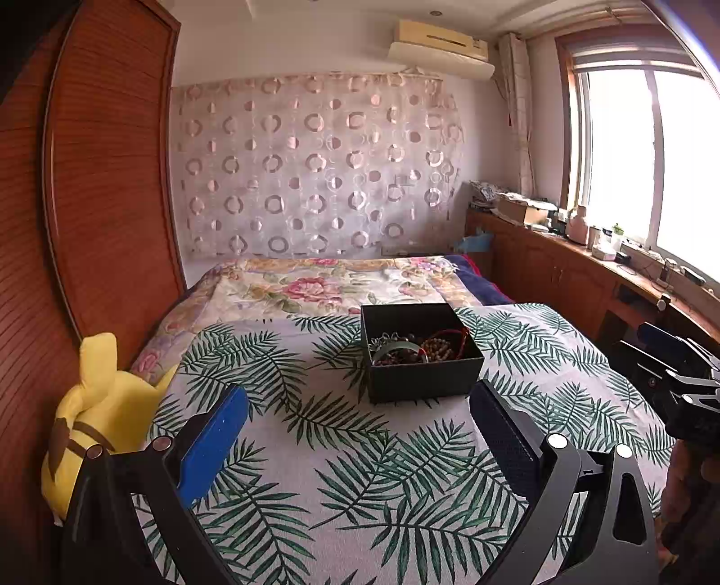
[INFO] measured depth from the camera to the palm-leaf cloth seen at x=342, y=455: 238mm.
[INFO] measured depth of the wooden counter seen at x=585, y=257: 1063mm.
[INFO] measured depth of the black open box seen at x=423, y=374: 278mm.
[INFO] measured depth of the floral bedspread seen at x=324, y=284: 1278mm.
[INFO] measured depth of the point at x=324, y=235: 2131mm.
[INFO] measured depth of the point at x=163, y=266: 997mm.
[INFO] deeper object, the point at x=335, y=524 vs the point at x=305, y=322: The point at x=305, y=322.
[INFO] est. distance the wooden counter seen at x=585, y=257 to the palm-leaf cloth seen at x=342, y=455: 1501mm.
